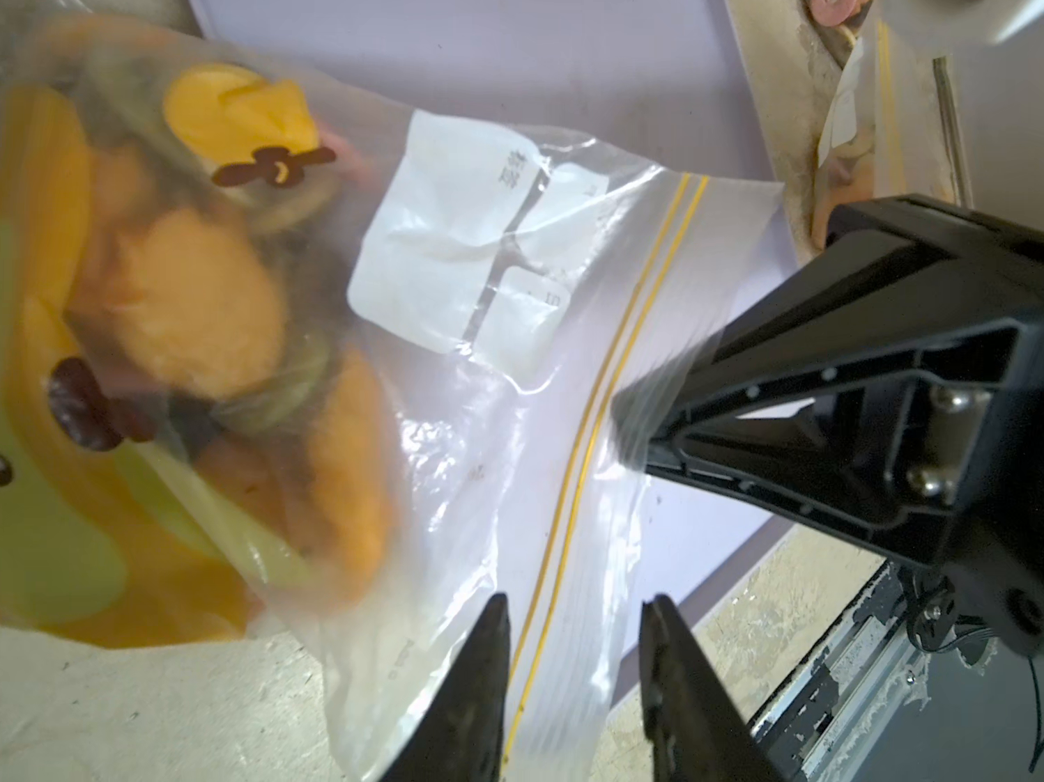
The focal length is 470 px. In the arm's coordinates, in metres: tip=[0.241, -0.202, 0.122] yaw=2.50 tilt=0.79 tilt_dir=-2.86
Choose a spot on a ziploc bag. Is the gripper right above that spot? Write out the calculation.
Ziploc bag: at (566, 251)
Going straight down, the gripper lands at: (436, 526)
Error right in the picture ~ -0.004 m
Error up in the picture ~ 0.073 m
Picture right, in the arm's axes = (cos(yaw), sin(yaw)) = (cos(2.50), sin(2.50)) = (-0.801, 0.598)
Picture up, in the arm's axes = (-sin(yaw), cos(yaw)) = (-0.598, -0.801)
Move = error right * picture right + error up * picture up = -0.004 * (-0.801, 0.598) + 0.073 * (-0.598, -0.801) = (-0.040, -0.061) m
New position = tip + move = (0.241, -0.202) + (-0.040, -0.061) = (0.201, -0.263) m
Length of the move = sqrt((-0.040)**2 + (-0.061)**2) = 0.073 m
Lined up (within 0.02 m)? 0.073 >= 0.02, so no
